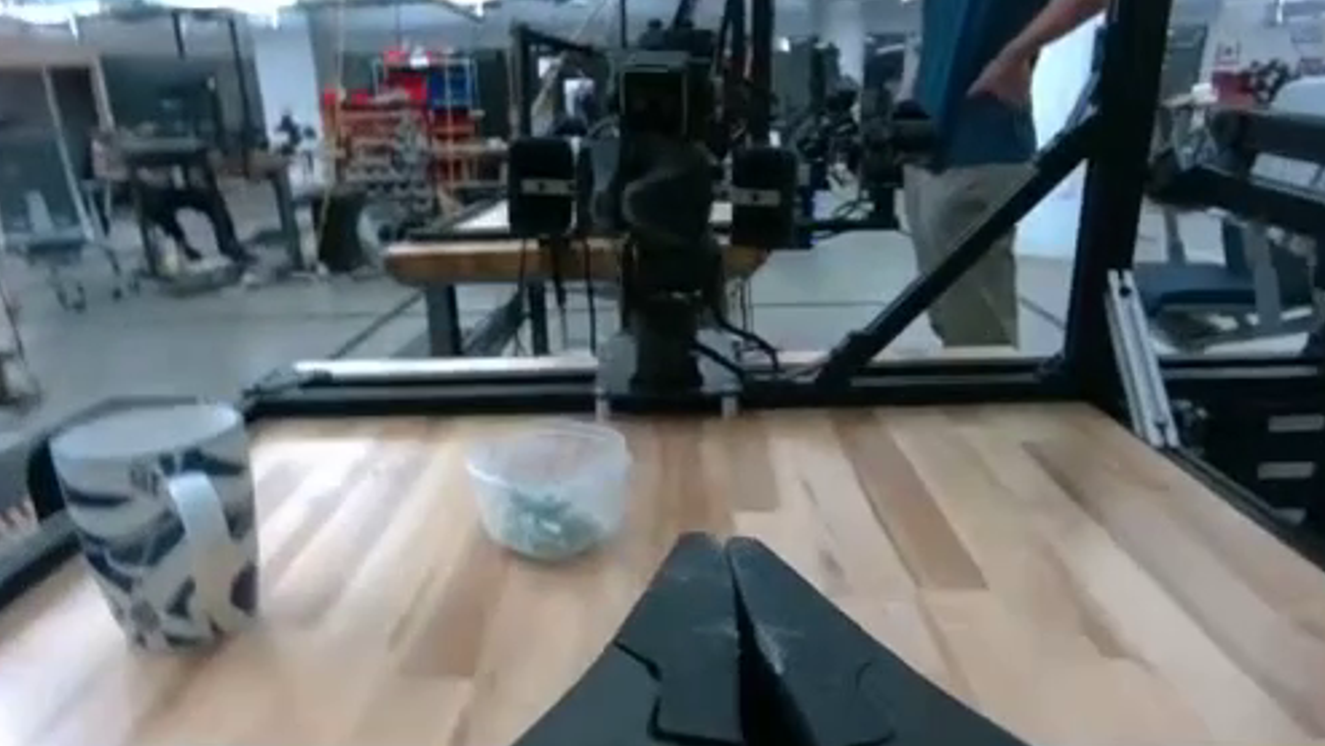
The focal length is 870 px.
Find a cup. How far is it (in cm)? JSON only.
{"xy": [148, 462], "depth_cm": 39.0}
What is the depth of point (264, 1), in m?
4.343
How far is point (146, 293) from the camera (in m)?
4.965
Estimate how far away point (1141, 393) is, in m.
0.652
